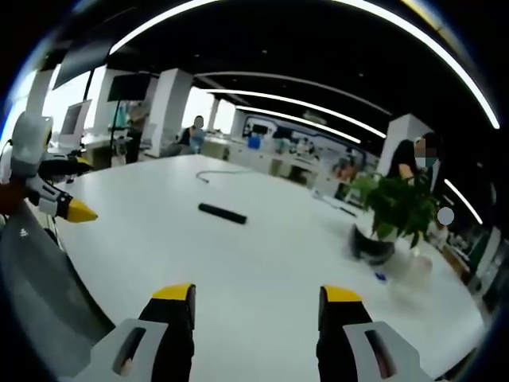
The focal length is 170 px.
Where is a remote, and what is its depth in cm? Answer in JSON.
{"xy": [222, 212], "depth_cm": 48.6}
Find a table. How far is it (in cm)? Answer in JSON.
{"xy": [262, 263], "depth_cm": 34.7}
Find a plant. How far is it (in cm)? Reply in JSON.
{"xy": [392, 215], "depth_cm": 39.6}
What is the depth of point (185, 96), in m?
3.378
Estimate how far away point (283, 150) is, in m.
4.989
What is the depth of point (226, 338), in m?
0.175
